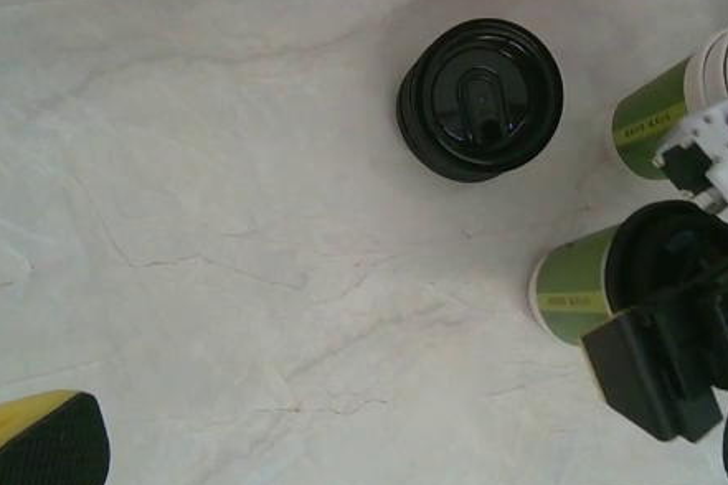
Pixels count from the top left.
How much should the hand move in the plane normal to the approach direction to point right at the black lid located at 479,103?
1.6 inches right, 2.3 inches down
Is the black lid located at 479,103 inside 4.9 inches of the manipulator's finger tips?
no
